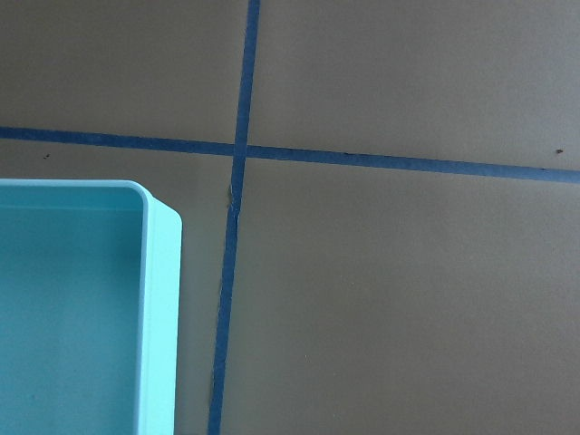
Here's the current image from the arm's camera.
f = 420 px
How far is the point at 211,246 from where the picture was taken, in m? Around 0.346 meters
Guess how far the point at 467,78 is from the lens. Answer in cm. Around 35.2 centimeters
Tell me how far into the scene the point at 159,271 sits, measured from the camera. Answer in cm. Around 27.4 centimeters
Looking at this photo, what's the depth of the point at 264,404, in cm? Around 33.8 centimeters
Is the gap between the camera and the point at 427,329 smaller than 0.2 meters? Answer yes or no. No
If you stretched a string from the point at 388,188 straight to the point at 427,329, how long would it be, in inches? Around 4.7 inches
